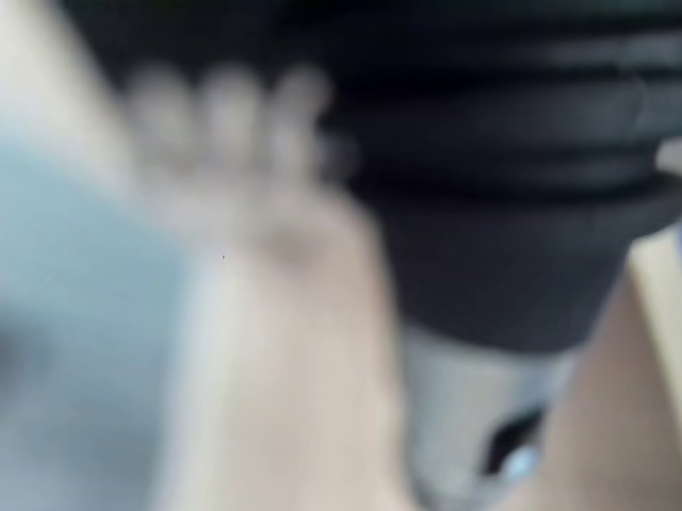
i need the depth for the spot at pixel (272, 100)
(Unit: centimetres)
~8.1 cm
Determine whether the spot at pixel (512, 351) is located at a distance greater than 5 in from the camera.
Nope
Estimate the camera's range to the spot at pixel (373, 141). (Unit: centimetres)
~6.2 cm
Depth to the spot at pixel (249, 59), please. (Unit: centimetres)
~7.4 cm
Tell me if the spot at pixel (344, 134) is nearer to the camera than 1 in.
Nope
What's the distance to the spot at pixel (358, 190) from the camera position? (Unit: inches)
~2.7 in
